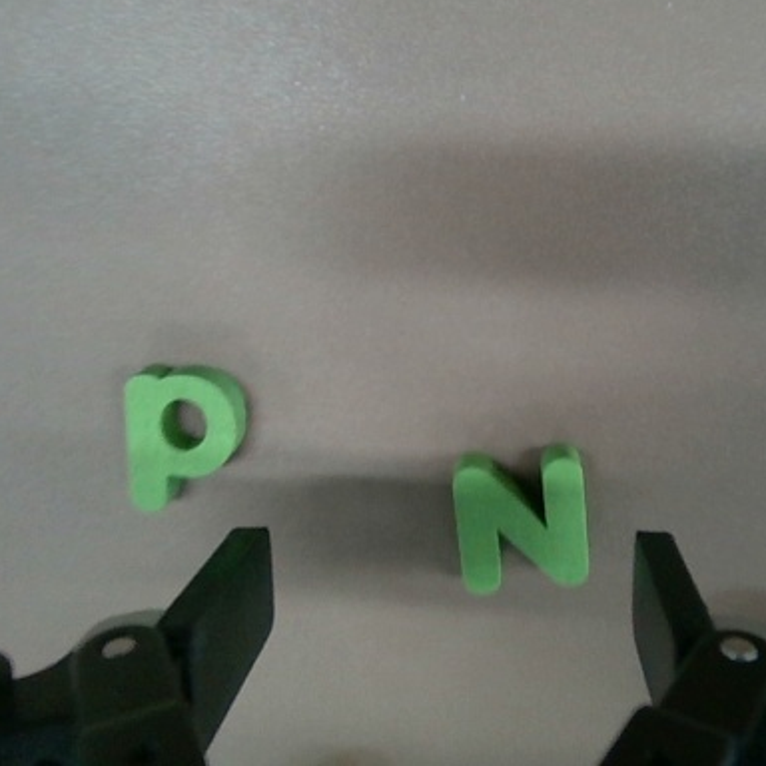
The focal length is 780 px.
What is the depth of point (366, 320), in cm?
17.3
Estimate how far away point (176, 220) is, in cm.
16.8
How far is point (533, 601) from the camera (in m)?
0.189
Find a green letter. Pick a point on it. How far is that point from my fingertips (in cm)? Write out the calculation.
Where the fingertips would meet: pixel (450, 588), depth ≈ 16.4 cm
Green letter: pixel (495, 511), depth ≈ 17.7 cm
Forward = object depth - fingertip depth = 17.7 - 16.4 = 1.3 cm
Right of the fingertips ≈ 1.0 cm
Down from the fingertips ≈ -1.3 cm
Straight-line distance = √(forward² + right² + down²) = √(1.3² + 1.0² + (-1.3)²) = 2.1 cm
